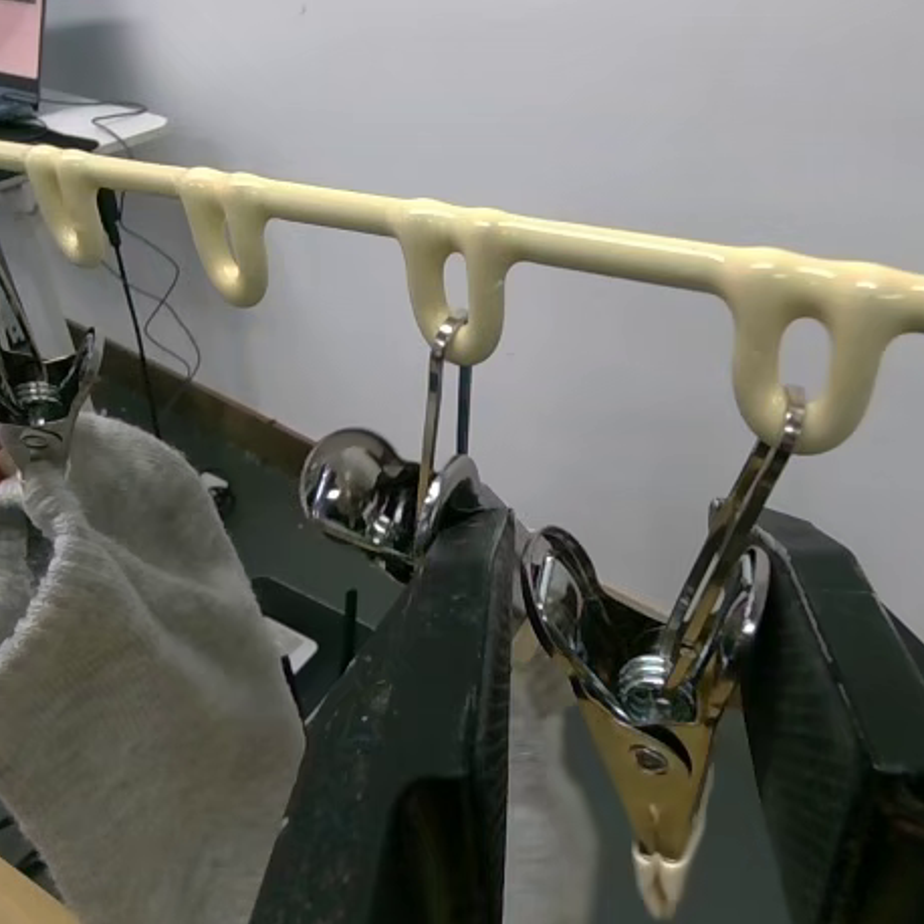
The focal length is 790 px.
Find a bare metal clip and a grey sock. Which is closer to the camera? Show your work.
Bare metal clip: at (658, 771), depth ≈ 9.3 cm
Grey sock: at (101, 630), depth ≈ 14.3 cm
Depths: 9.3 < 14.3
Closer to the camera: bare metal clip
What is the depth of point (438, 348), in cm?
10.7
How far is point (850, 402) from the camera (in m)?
0.083
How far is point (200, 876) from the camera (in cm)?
16.8
